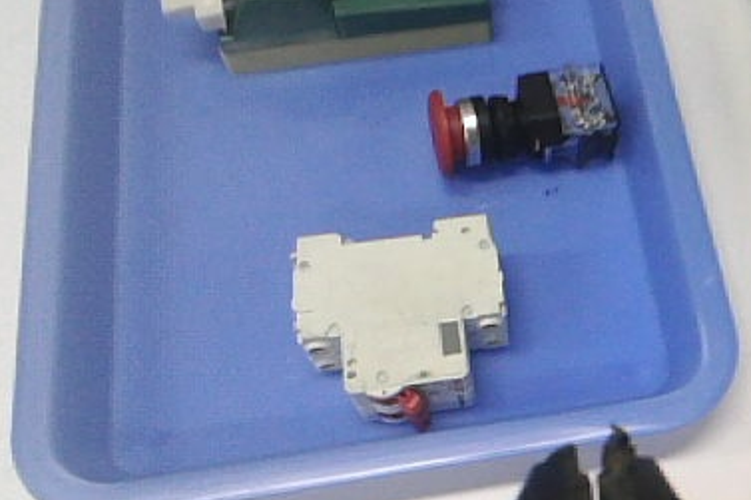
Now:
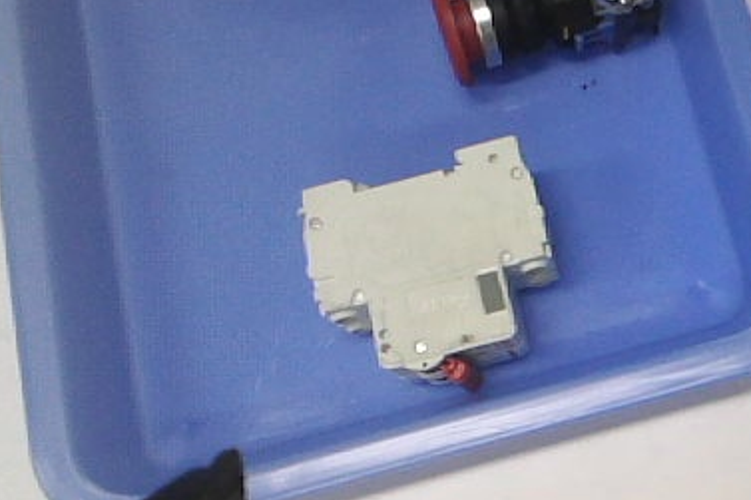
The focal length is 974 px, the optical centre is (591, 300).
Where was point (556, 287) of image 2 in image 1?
[506, 352]
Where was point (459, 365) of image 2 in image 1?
[414, 397]
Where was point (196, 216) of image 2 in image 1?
[194, 258]
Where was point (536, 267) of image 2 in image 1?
[491, 324]
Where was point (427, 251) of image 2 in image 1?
[400, 298]
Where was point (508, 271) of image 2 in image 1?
[467, 323]
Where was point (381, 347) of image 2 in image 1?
[347, 374]
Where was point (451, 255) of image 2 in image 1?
[419, 304]
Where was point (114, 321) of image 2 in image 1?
[105, 337]
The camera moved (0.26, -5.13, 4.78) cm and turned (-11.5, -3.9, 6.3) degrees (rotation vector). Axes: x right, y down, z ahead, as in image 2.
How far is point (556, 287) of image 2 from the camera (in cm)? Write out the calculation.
Match in image 1: (506, 352)
Lens distortion: small
Corrected for the turn = (506, 352) rotated by (11.5, 3.9, -6.3) degrees = (568, 161)
Disparity in y = 161 − 287 = -126 px
Pixels from centre = 161 − 300 = -139 px
Depth = (focal length × move down − pixels from centre × move ahead) / disparity = (974 × (-5.13) − (-139) × 4.78) / (-126) = (-4996.62 − (-664.42)) / (-126) = -4332.2 / (-126) = 34.4 cm
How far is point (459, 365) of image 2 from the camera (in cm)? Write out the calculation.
Match in image 1: (414, 397)
Lens distortion: small
Corrected for the turn = (414, 397) rotated by (11.5, 3.9, -6.3) degrees = (483, 216)
Disparity in y = 216 − 365 = -149 px
Pixels from centre = 216 − 300 = -84 px
Depth = (focal length × move down − pixels from centre × move ahead) / disparity = (974 × (-5.13) − (-84) × 4.78) / (-149) = (-4996.62 − (-401.52)) / (-149) = -4595.1 / (-149) = 30.8 cm
